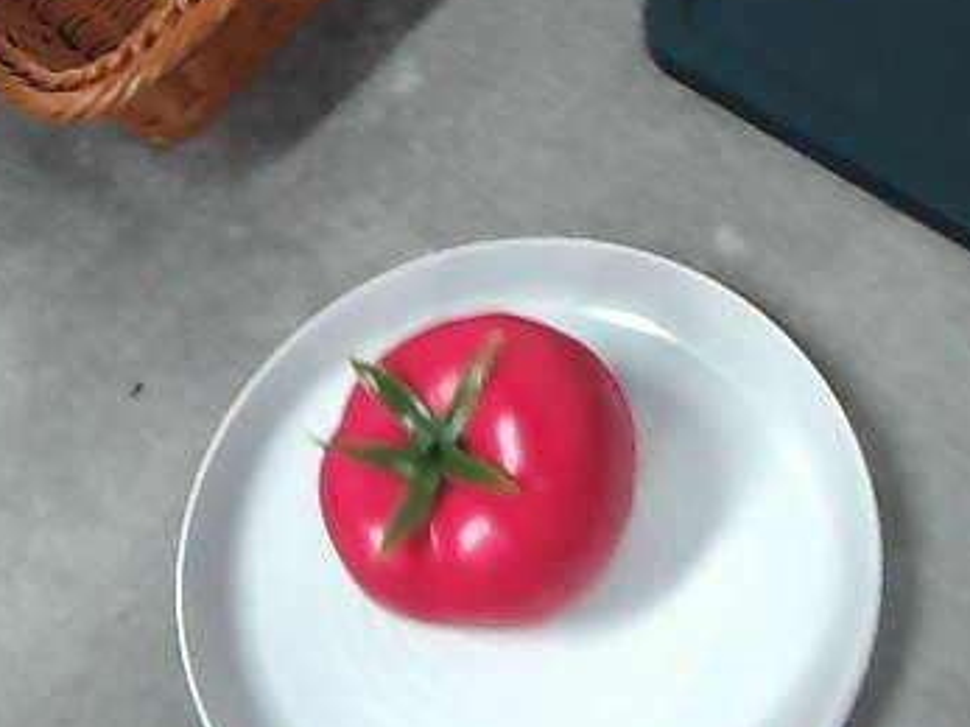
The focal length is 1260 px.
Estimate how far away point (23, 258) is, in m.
0.45
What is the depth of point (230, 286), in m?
0.41
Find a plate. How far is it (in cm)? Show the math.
Position in the image: (711, 720)
Endpoints: (177, 581), (881, 581)
Size in pixels = 881 - 177 = 704 px
Real size ≈ 18.5 cm
Depth = focal length × real size / size in pixels = 1260 × 18.5 / 704 = 33.1 cm
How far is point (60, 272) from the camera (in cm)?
44.1
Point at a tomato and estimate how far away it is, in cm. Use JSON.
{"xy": [479, 468], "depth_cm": 28.9}
